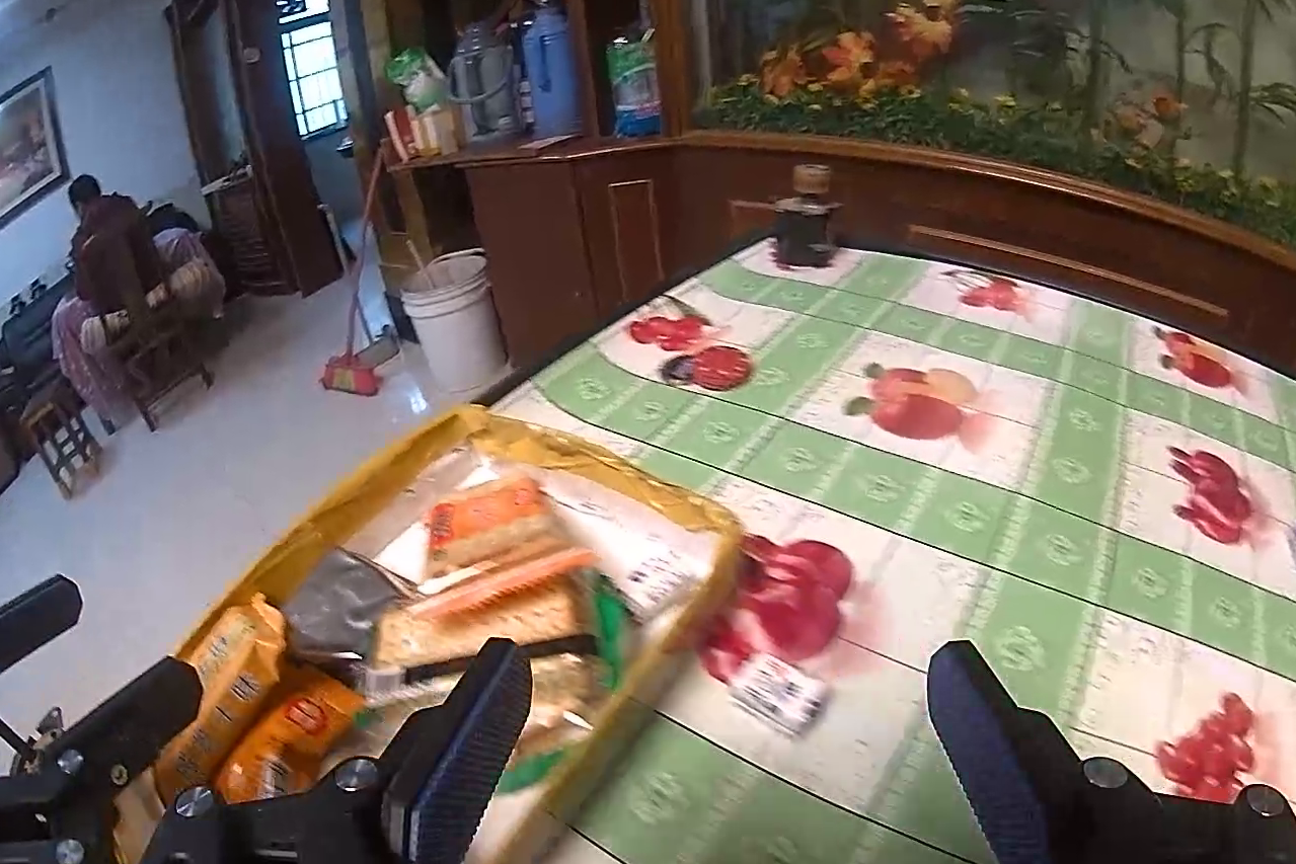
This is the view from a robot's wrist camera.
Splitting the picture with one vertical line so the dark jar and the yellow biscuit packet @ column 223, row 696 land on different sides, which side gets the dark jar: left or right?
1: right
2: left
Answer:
1: right
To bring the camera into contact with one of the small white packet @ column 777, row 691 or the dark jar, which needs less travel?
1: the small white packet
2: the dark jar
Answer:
1: the small white packet
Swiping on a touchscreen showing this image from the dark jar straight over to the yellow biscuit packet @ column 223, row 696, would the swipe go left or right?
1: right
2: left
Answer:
2: left
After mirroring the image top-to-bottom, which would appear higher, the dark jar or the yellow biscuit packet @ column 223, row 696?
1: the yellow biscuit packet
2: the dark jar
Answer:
1: the yellow biscuit packet
